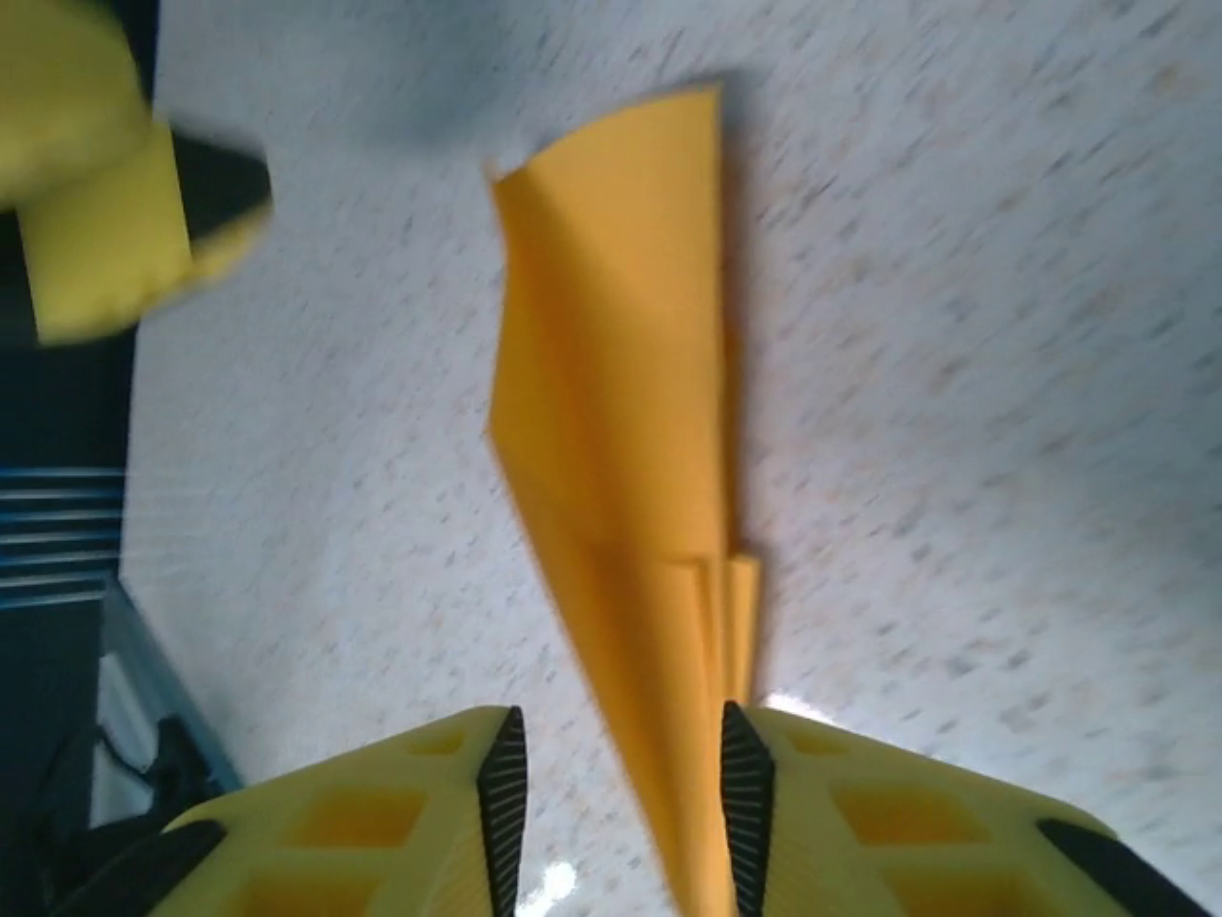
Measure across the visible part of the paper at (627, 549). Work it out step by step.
Actual span ≈ 17.6 cm
Endpoints: (591, 125), (651, 827)
Span in pixels = √((651 − 591)² + (827 − 125)²) = 705 px
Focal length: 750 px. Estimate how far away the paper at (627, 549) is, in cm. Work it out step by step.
Distance = focal length × actual span / span in pixels = 750 × 17.6 / 705 = 18.7 cm
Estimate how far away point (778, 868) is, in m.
0.068
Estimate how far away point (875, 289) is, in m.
0.148
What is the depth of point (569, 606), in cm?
19.2
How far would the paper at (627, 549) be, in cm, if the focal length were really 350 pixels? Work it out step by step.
Distance = focal length × actual span / span in pixels = 350 × 17.6 / 705 = 8.7 cm
